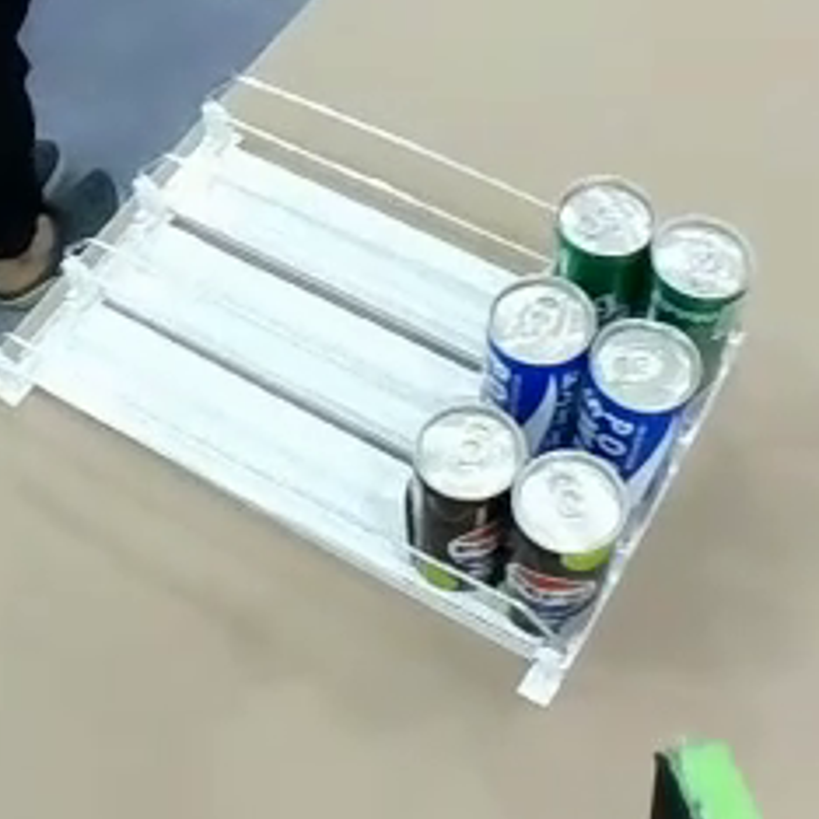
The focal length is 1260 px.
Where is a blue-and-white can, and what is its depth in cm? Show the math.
Position in the image: (544, 320)
Edges: (487, 353), (583, 373)
Size in pixels = √((583 − 487)² + (373 − 353)²) = 98 px
Real size ≈ 4.6 cm
Depth = focal length × real size ÷ size in pixels = 1260 × 4.6 ÷ 98 = 59.1 cm
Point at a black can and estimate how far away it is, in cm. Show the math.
Position in the image: (467, 446)
Edges: (443, 587), (479, 405)
Size in pixels = √((479 − 443)² + (587 − 405)²) = 186 px
Real size ≈ 9.2 cm
Depth = focal length × real size ÷ size in pixels = 1260 × 9.2 ÷ 186 = 62.3 cm
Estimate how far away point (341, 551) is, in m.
0.681
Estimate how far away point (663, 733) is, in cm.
62.2
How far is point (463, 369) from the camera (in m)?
0.733
